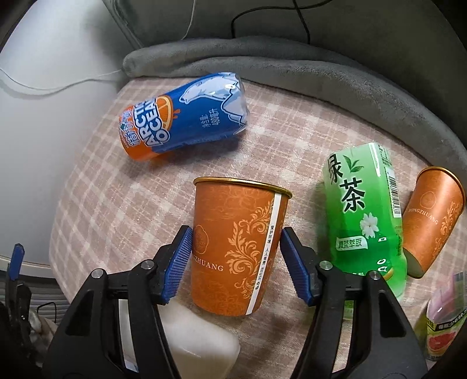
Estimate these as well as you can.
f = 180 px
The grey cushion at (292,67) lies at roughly 0.160 meters from the camera.
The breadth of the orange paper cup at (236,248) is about 0.051 meters.
